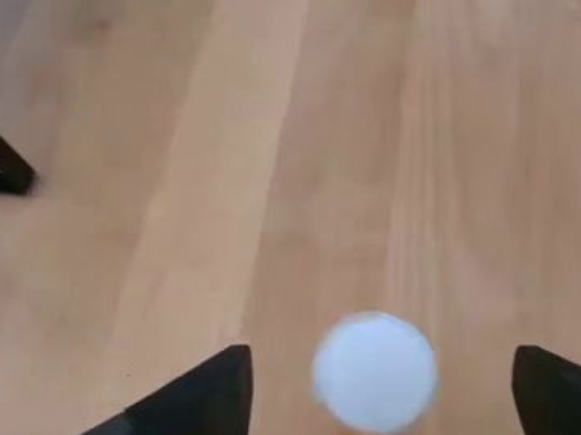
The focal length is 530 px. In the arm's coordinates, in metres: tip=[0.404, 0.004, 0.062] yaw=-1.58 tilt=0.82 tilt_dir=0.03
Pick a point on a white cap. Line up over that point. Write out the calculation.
White cap: at (374, 372)
Where the gripper would land: (380, 377)
Offset right in the image ≈ -0.001 m
Offset up in the image ≈ 0.001 m
Image right, in the arm's axes = (cos(yaw), sin(yaw)) = (cos(-1.58), sin(-1.58)) = (-0.009, -1.000)
Image up, in the arm's axes = (-sin(yaw), cos(yaw)) = (1.000, -0.009)
Move = offset right * image right + offset up * image up = -0.001 * (-0.009, -1.000) + 0.001 * (1.000, -0.009) = (0.001, 0.001) m
Goal = tip + move = (0.404, 0.004) + (0.001, 0.001) = (0.405, 0.005) m
Length of the move = sqrt(0.001^2 + 0.001^2) = 0.001 m
Already lined up (within 0.02 m)? 0.001 < 0.02, so yes
